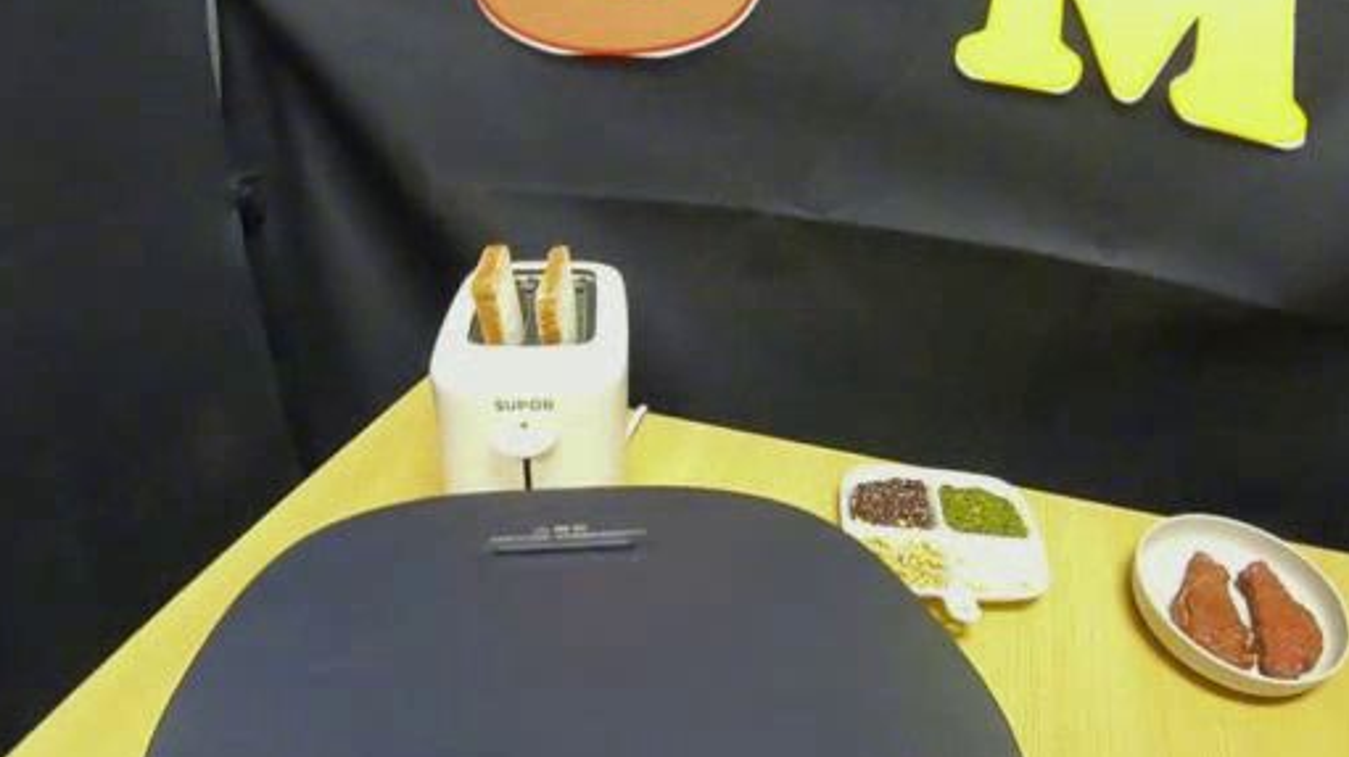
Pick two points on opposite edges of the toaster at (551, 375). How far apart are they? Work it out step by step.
True size ≈ 10.8 cm
Endpoints: (430, 381), (626, 372)
Apparent size = √((626 − 430)² + (381 − 372)²) = 196 px
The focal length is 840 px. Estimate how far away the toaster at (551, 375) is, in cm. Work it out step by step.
Depth = focal length × true size / apparent size = 840 × 10.8 / 196 = 46.3 cm
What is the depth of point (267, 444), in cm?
91.9
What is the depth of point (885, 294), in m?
0.710
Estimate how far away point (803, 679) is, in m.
0.178
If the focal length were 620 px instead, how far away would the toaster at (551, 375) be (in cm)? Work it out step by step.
Depth = focal length × true size / apparent size = 620 × 10.8 / 196 = 34.2 cm
